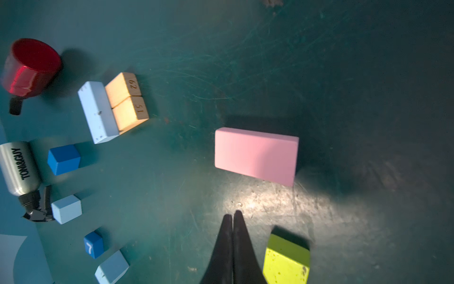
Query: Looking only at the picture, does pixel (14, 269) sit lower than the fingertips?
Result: Yes.
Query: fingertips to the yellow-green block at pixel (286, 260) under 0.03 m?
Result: No.
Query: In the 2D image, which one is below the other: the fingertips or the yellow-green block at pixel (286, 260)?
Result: The yellow-green block at pixel (286, 260).
